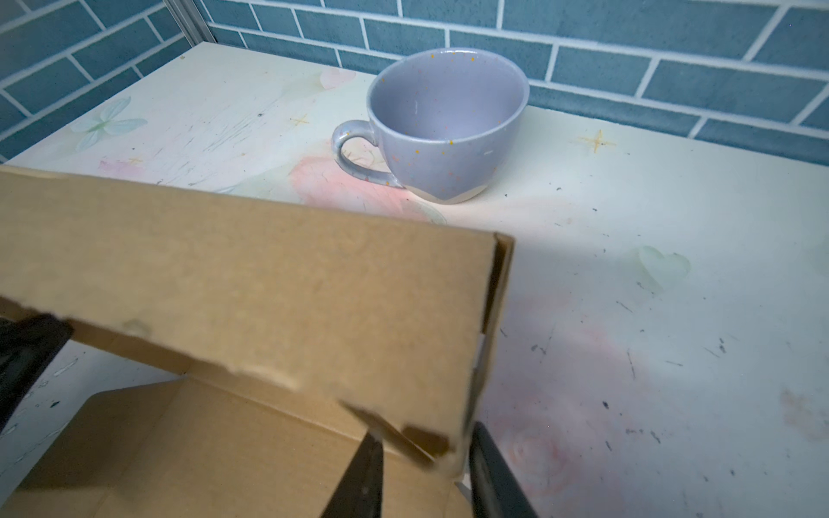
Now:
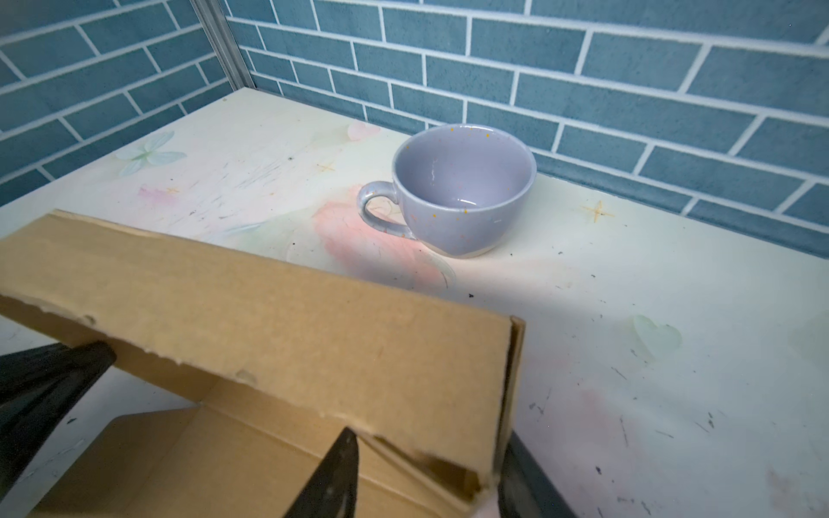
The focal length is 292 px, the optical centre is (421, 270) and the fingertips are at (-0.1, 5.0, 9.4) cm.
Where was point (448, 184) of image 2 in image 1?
[433, 122]
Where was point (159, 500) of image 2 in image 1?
[151, 471]
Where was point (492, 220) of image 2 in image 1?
[481, 152]
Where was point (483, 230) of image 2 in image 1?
[473, 165]
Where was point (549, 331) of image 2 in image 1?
[549, 270]
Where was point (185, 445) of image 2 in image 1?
[174, 416]
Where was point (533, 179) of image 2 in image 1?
[525, 104]
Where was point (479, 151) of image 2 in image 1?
[464, 78]
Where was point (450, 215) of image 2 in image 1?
[435, 148]
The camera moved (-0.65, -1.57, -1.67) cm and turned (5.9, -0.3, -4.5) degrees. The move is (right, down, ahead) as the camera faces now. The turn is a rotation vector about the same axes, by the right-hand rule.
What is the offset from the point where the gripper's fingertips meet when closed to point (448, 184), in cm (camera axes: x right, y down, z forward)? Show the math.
Same point in image 1: (433, 122)
Lens distortion: small, but non-square pixels can throw off triangulation
Depth by eye ≈ 30.9 cm
Right of the camera ≈ 2.9 cm
Down from the camera ≈ -8.6 cm
From the fingertips = (right, down, depth) - fingertips = (2.9, -8.6, 30.9) - (-0.1, 5.0, 9.4) = (3.0, -13.6, 21.5) cm
Is that point where the fingertips would close? no
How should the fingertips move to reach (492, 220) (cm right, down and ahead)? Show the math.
Same point in image 1: (481, 152)
Lens distortion: small, but non-square pixels can throw off triangulation
Depth by eye ≈ 21.8 cm
Right of the camera ≈ 5.2 cm
Down from the camera ≈ -3.5 cm
From the fingertips = (right, down, depth) - fingertips = (5.2, -3.5, 21.8) - (-0.1, 5.0, 9.4) = (5.3, -8.5, 12.4) cm
Is that point where the fingertips would close? no
